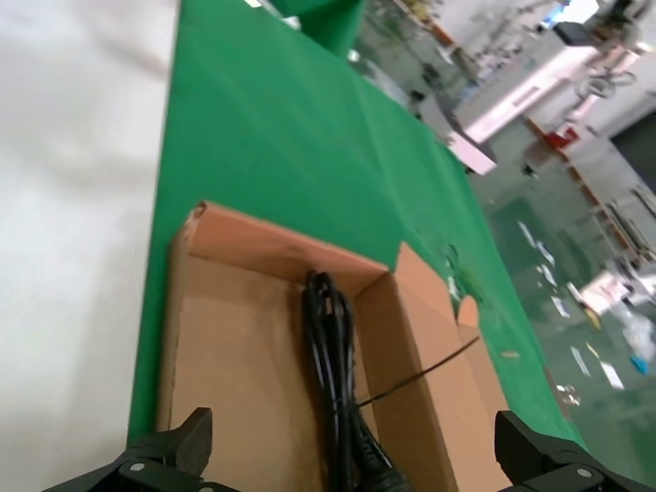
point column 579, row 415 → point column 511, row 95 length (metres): 2.086
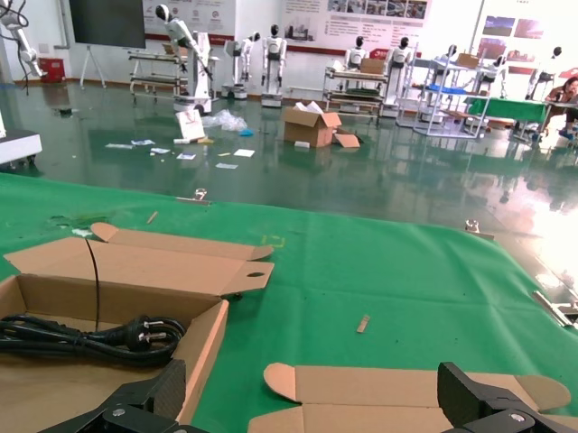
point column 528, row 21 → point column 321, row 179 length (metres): 4.223
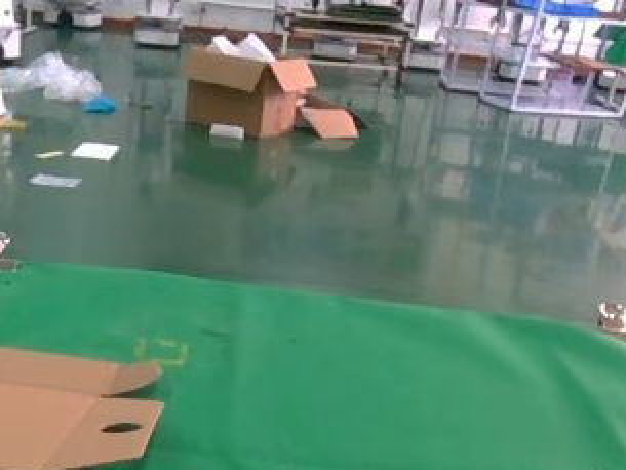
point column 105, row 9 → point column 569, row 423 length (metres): 6.148
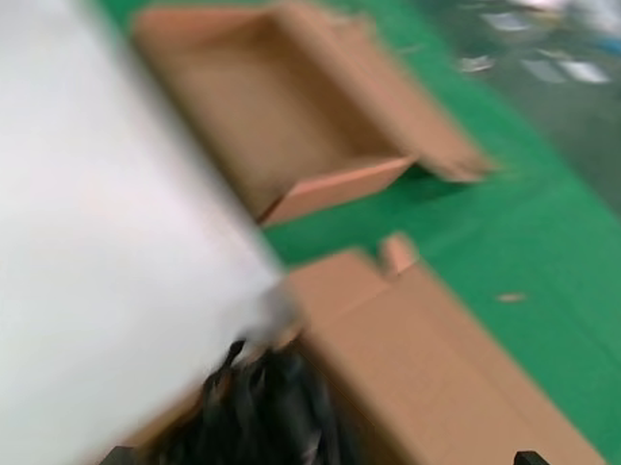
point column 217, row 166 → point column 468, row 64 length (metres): 0.583
